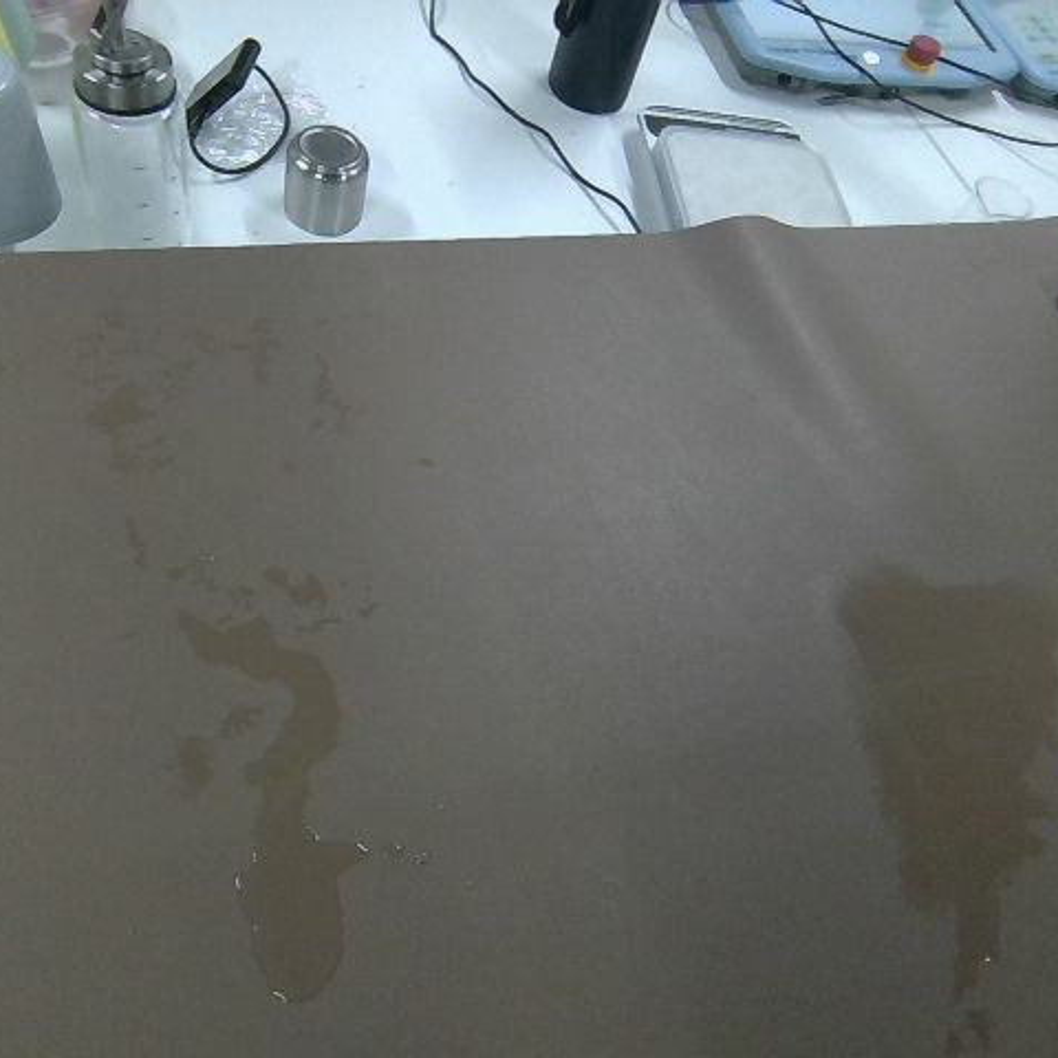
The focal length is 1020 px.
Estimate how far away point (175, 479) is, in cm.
47.3
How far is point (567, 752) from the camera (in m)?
0.436
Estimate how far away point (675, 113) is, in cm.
84.6
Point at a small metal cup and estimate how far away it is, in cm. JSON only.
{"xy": [327, 159], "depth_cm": 69.1}
